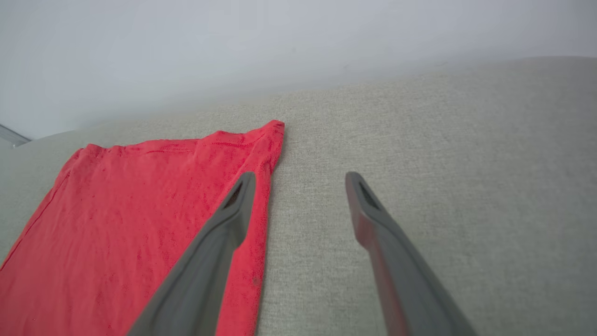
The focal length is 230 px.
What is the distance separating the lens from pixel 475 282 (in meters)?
0.147

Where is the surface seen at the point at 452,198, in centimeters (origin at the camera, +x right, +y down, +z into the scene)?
(12.3, 2.7, 17.8)

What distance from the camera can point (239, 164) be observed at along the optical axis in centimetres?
24.3

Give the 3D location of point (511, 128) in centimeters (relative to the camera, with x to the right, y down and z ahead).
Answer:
(19.7, -3.4, 20.2)

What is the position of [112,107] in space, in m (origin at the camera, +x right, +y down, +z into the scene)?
(-0.458, -0.144, 0.552)

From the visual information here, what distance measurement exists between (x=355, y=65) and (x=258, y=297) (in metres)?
0.414

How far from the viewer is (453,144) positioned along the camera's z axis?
0.669 ft

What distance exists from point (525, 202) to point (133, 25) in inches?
22.63

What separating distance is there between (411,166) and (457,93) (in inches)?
4.43

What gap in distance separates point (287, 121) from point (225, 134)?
0.244ft

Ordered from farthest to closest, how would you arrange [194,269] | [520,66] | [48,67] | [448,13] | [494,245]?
[48,67] > [448,13] > [520,66] > [494,245] > [194,269]

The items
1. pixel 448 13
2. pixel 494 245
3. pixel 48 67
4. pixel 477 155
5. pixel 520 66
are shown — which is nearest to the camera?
pixel 494 245

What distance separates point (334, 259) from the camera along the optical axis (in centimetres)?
17.3

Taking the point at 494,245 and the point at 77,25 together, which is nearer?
the point at 494,245

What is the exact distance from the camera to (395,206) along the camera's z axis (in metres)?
0.184

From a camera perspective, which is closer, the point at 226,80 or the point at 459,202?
the point at 459,202

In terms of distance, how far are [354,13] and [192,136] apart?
307mm

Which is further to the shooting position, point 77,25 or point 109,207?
point 77,25

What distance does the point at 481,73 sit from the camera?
252mm

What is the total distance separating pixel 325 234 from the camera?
0.184 metres

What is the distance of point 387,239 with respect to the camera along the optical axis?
0.238 ft

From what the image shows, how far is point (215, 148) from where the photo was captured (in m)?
0.265

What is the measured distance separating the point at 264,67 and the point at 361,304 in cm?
42.1
